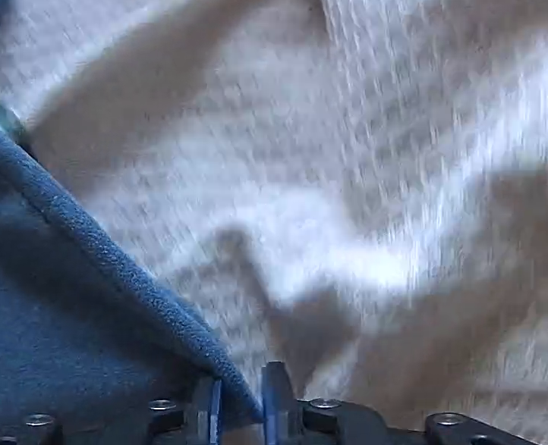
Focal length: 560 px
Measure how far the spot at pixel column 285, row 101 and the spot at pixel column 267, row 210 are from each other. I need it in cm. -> 4.7 cm
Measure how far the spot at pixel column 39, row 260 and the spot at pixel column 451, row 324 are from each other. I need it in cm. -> 10.1 cm
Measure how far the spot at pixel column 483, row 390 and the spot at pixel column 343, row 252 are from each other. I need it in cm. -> 5.9 cm
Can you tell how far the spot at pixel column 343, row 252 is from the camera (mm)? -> 165 mm
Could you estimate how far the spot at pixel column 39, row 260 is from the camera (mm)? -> 132 mm
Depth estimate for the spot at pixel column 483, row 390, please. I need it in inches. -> 4.9 in
